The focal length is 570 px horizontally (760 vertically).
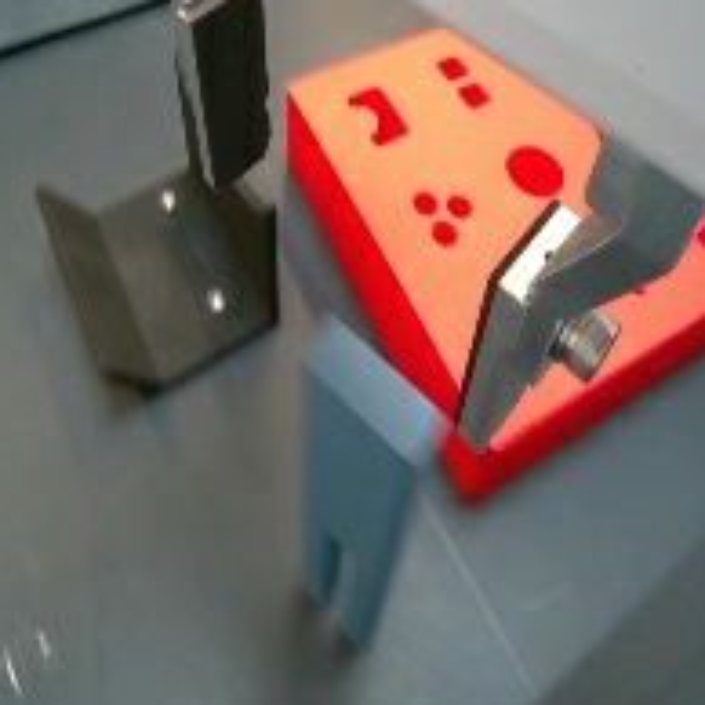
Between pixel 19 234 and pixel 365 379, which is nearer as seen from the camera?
pixel 365 379

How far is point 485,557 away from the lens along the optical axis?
11.63 inches

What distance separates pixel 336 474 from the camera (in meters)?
0.18

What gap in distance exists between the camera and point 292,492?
30.2cm

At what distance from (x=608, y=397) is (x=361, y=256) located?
5.91 inches

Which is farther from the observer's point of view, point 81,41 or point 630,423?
point 81,41

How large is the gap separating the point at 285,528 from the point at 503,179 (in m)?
0.20

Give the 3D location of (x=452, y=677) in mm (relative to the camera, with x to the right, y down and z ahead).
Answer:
(47, 116, 268)

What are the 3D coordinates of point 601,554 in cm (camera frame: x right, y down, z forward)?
(13.0, 8.0, 30.2)

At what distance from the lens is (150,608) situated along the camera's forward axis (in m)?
0.27

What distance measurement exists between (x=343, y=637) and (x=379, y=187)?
191mm

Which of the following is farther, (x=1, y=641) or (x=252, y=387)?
(x=252, y=387)

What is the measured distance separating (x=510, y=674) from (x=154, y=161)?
33.9 centimetres

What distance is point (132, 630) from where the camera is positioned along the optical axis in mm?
263

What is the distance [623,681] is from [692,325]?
149 millimetres

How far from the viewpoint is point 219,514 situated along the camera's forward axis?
0.29 m

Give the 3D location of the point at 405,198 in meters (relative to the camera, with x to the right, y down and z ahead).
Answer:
(0.030, -0.068, 0.337)

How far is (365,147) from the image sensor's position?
0.35 m

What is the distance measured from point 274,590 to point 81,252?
0.19 metres

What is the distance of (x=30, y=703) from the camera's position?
0.24 m

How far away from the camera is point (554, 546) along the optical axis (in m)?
0.30

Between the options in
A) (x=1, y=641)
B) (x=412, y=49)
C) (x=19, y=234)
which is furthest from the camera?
(x=412, y=49)

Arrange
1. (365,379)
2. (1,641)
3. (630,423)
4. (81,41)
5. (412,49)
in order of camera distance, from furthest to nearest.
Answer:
(81,41) → (412,49) → (630,423) → (1,641) → (365,379)
